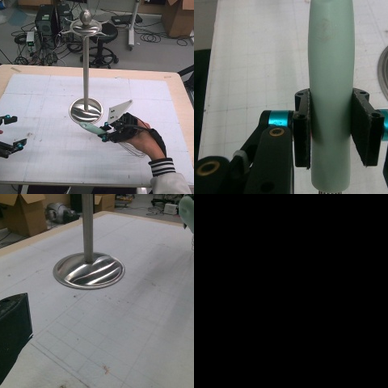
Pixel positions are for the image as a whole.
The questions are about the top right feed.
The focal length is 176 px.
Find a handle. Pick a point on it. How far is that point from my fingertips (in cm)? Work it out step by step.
Where the fingertips would meet: pixel (325, 110), depth ≈ 11.2 cm
Handle: pixel (331, 81), depth ≈ 8.2 cm
Forward = object depth - fingertip depth = 8.2 - 11.2 = -3.0 cm
Right of the fingertips ≈ 0.0 cm
Down from the fingertips ≈ -1.6 cm
Total distance = √(forward² + right² + down²) = √((-3.0)² + 0.0² + (-1.6)²) = 3.4 cm
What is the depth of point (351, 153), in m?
0.19
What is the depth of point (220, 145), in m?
0.19
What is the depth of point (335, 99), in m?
0.08
